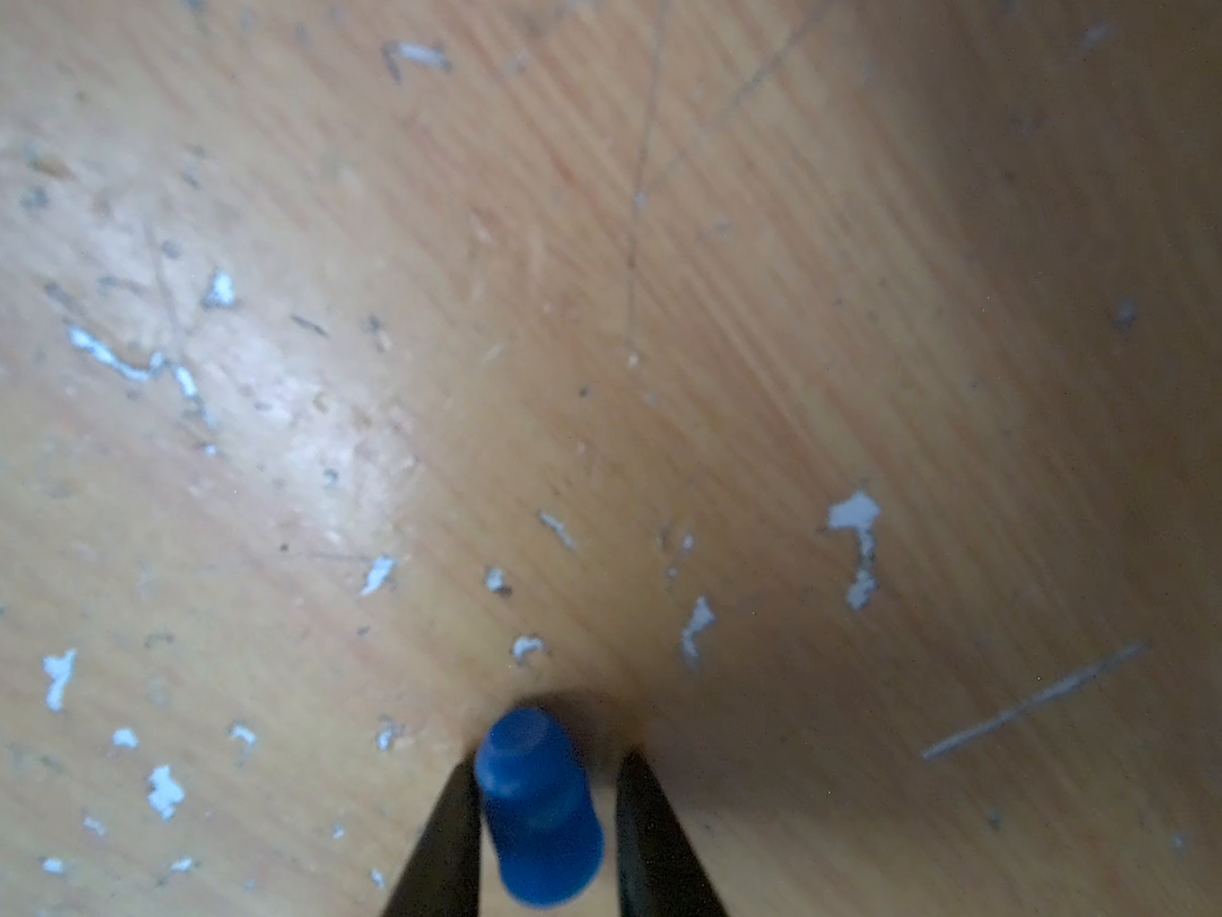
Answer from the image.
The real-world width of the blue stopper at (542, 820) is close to 1.5 cm.
